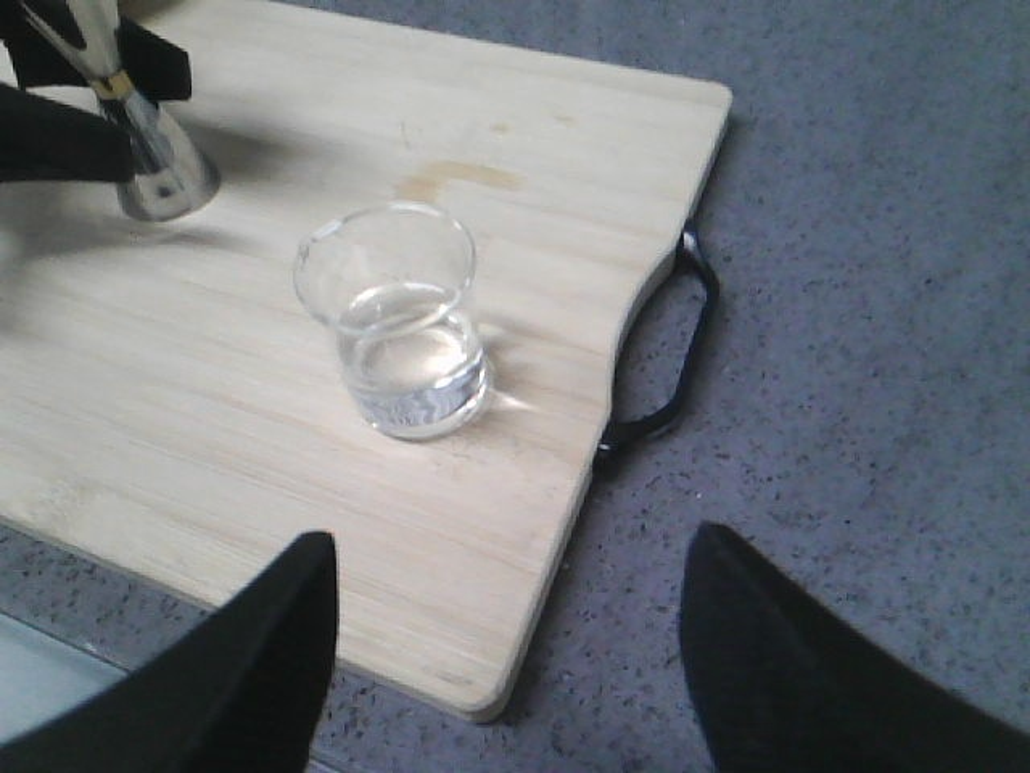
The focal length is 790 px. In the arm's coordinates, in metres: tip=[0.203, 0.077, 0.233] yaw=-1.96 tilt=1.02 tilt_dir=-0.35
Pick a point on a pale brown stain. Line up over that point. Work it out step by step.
Pale brown stain: pixel (424, 186)
Where the gripper would land: (558, 760)
Error right in the image ≈ -0.042 m
Error up in the image ≈ 0.209 m
Image right, in the arm's axes = (cos(yaw), sin(yaw)) = (cos(-1.96), sin(-1.96)) = (-0.379, -0.925)
Image up, in the arm's axes = (-sin(yaw), cos(yaw)) = (0.925, -0.379)
Move = error right * image right + error up * image up = -0.042 * (-0.379, -0.925) + 0.209 * (0.925, -0.379) = (0.209, -0.040) m
Target = tip + move = (0.203, 0.077) + (0.209, -0.040) = (0.412, 0.037) m
Length of the move = sqrt(0.209^2 + (-0.040)^2) = 0.213 m
Lined up already (within 0.02 m)? 0.213 >= 0.02, so no
